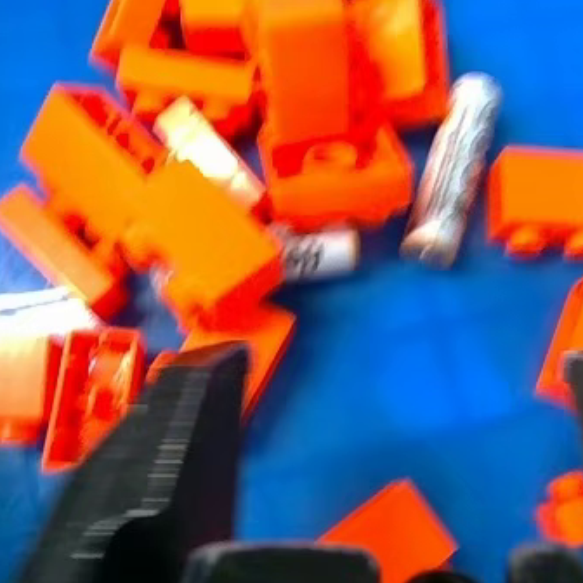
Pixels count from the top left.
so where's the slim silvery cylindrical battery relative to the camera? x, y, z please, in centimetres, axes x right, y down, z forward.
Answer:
[2.3, -4.5, 16.0]
